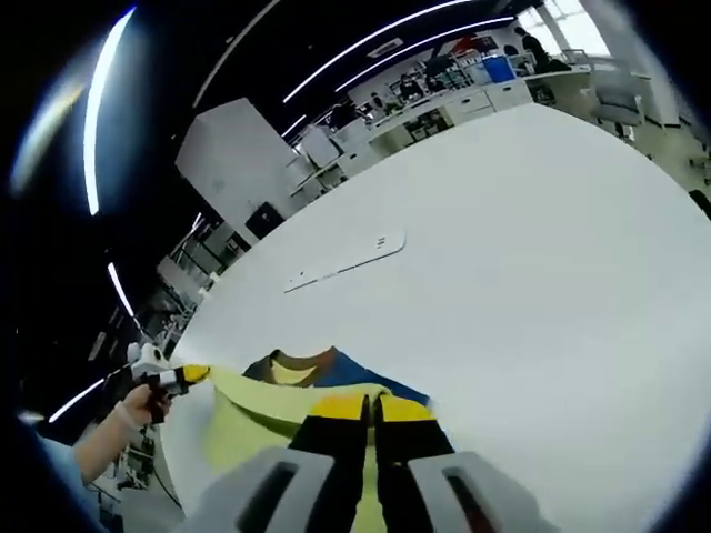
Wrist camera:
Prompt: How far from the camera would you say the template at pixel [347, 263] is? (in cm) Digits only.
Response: 38.2

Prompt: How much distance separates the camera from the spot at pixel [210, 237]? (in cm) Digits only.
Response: 458.2

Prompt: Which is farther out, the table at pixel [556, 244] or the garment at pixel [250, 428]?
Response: garment

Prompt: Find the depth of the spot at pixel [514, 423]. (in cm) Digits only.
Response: 10.6

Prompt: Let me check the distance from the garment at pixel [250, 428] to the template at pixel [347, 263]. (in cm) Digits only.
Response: 28.9

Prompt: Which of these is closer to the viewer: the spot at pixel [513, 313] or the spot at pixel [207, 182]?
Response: spot at pixel [513, 313]

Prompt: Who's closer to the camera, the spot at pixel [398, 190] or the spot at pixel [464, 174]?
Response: spot at pixel [464, 174]

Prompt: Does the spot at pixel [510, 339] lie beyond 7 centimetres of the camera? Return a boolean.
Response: True

